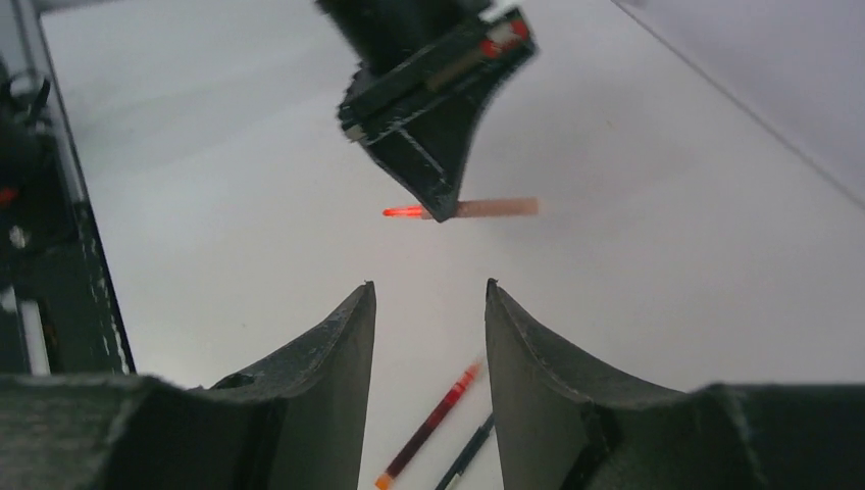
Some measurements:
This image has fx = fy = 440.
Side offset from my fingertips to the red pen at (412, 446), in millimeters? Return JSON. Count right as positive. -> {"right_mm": -15}
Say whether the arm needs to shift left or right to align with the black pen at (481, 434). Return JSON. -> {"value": "right"}
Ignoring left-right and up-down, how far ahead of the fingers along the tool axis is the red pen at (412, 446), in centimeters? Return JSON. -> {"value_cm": 0.5}
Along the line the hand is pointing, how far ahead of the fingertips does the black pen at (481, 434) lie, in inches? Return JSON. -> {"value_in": 0.6}
